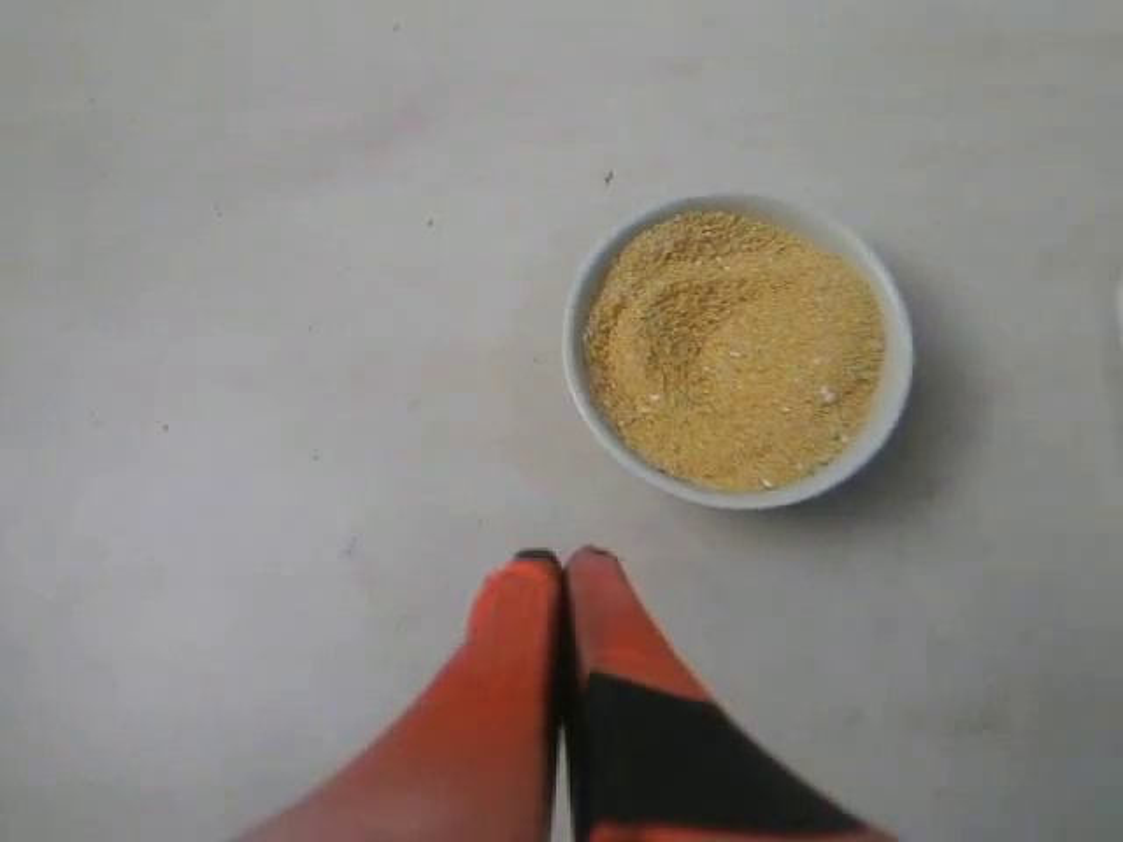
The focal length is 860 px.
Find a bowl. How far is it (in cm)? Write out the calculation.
Position in the image: (816, 227)
Edges: (564, 351), (913, 351)
Apparent size = 913 - 564 = 349 px
Actual size ≈ 12.7 cm
Depth = focal length * actual size / apparent size = 860 * 12.7 / 349 = 31.3 cm
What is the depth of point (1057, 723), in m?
0.328
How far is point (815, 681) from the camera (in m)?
0.334
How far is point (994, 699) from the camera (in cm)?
33.1
